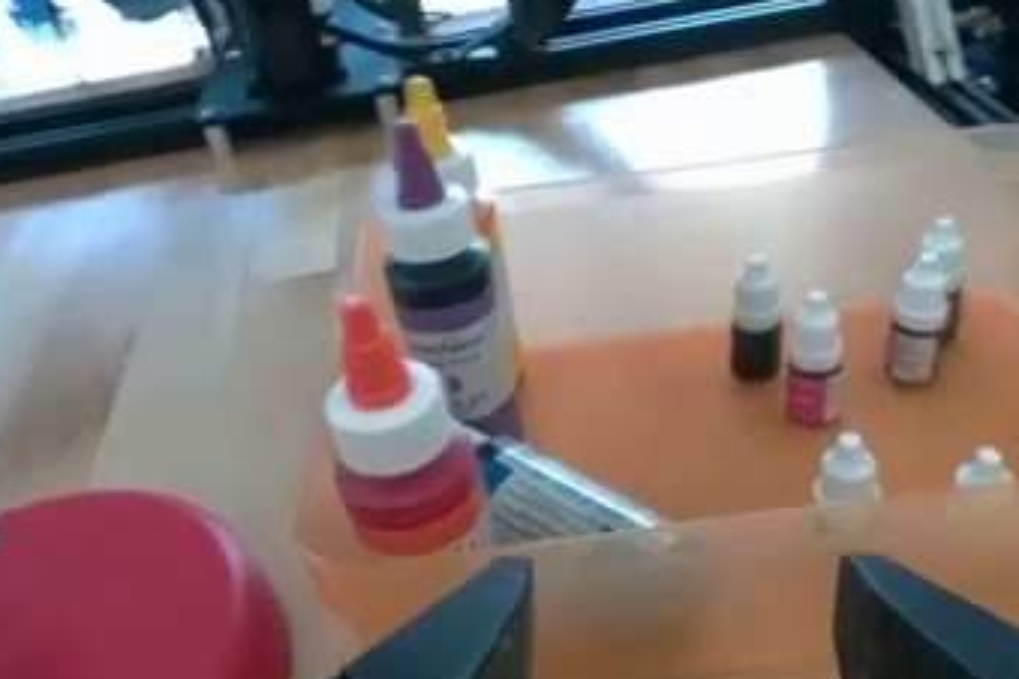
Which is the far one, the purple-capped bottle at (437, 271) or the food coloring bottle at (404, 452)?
Looks like the purple-capped bottle.

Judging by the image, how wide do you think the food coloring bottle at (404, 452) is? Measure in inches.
Just about 1.1 inches.

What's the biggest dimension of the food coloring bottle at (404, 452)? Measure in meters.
About 0.055 meters.

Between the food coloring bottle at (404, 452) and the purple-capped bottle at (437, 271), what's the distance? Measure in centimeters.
roughly 9.4 centimeters

